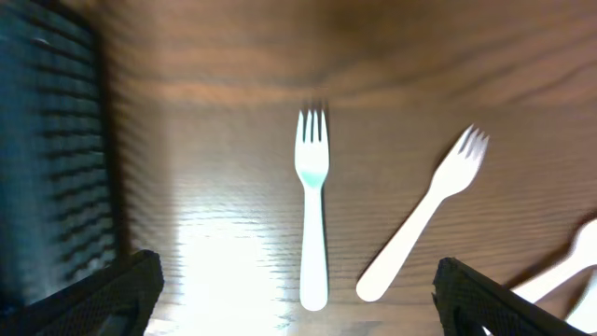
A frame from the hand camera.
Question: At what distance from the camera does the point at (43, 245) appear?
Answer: 6.4 inches

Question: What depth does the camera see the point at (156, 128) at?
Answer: 9.2 inches

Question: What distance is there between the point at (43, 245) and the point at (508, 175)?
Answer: 12.4 inches

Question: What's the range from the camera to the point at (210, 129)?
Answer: 9.2 inches

